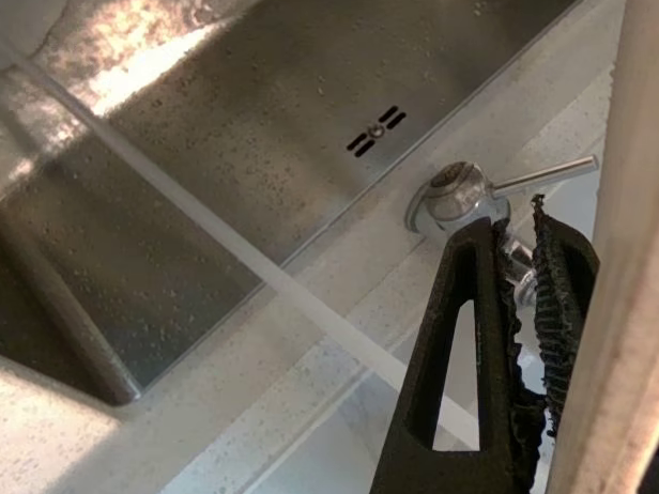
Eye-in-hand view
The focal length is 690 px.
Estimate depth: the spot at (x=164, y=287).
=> About 49.0 centimetres from the camera.
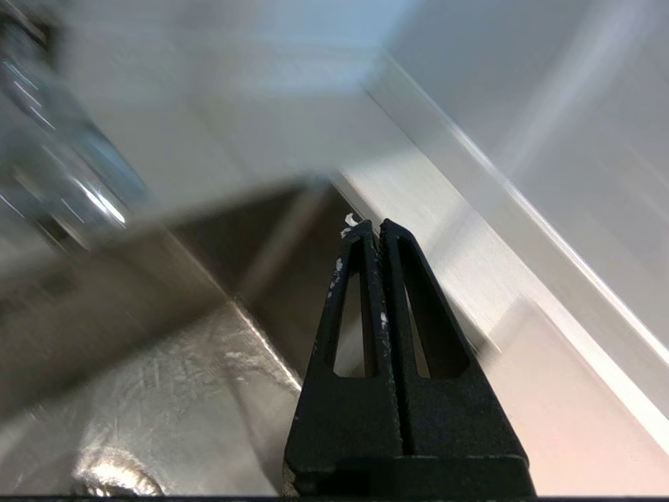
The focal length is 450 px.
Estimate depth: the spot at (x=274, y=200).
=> About 41.4 centimetres from the camera.
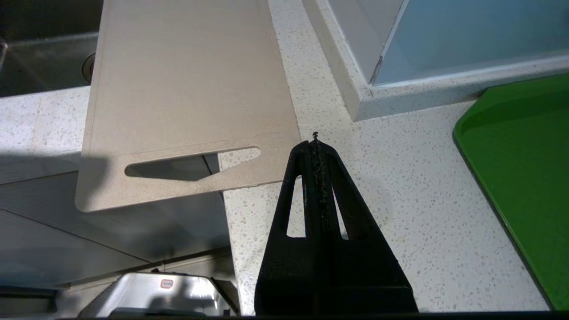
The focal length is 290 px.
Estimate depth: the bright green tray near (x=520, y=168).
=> About 33.6 centimetres from the camera.
